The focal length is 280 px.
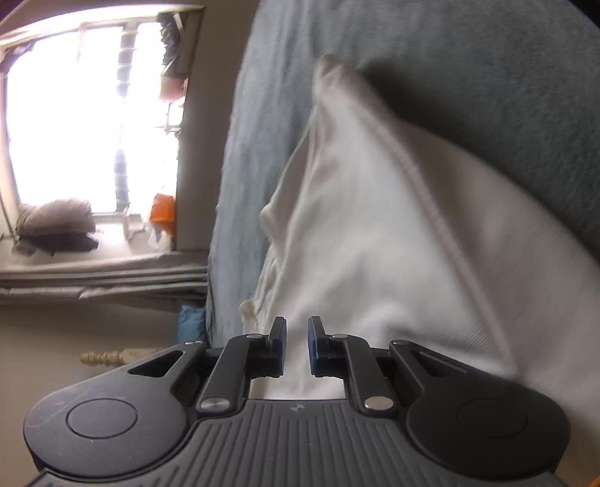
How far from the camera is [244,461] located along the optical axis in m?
0.040

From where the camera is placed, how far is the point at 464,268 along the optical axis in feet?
0.299

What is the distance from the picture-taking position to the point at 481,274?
8.5 cm

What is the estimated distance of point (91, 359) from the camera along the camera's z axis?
3.890 ft

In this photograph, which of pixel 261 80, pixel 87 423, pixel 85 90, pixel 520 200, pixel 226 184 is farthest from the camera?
pixel 85 90

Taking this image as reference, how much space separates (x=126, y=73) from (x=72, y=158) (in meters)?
0.793

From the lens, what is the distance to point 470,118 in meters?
0.084

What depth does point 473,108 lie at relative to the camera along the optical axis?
82mm

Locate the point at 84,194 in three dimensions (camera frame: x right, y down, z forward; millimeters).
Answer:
(-1744, -493, 1759)

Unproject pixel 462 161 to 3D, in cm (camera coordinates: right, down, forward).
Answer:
(6.5, -3.7, 9.1)

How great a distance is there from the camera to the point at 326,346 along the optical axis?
97 millimetres

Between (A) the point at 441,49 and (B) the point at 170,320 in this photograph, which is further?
(B) the point at 170,320

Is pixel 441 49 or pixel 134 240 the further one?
pixel 134 240

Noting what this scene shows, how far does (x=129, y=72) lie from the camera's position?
1.297 metres

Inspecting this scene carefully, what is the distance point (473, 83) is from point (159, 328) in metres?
1.760

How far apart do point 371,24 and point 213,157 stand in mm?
1309

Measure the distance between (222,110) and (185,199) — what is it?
0.541 meters
